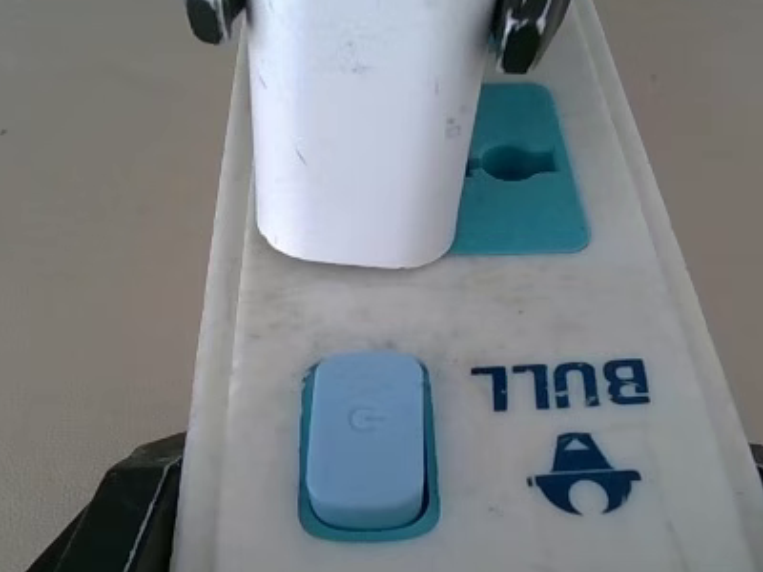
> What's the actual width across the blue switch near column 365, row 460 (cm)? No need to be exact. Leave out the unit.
1
